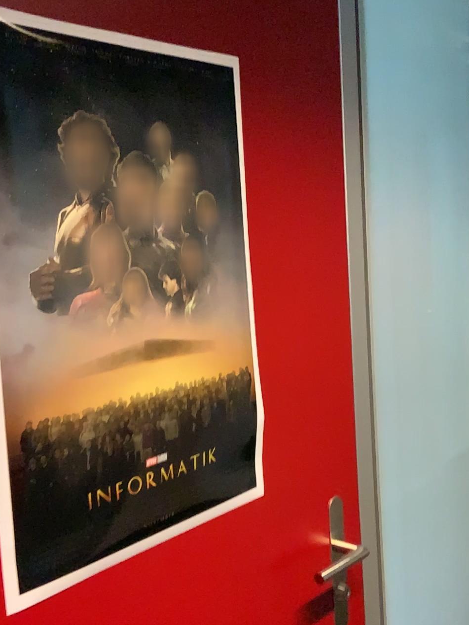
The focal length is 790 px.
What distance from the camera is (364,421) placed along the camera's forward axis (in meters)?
1.38

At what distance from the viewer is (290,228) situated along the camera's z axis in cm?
120

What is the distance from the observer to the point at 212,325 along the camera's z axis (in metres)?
1.05

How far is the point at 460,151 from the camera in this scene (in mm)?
1668

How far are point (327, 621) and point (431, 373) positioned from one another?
54cm

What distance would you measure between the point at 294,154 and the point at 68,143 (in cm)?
43

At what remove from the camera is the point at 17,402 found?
0.83 m

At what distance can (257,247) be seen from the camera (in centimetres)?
114

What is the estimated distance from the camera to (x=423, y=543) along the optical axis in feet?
5.15

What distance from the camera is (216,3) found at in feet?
3.49

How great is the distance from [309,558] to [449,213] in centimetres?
78

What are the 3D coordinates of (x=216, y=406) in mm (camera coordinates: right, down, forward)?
(-24, 127, 1064)

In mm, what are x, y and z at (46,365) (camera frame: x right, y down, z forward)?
(-202, 57, 856)

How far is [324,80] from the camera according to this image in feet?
4.15

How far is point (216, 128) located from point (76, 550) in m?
0.56

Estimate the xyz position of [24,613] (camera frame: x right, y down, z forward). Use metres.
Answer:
(-0.23, 0.32, 0.85)

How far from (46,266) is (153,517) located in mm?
348
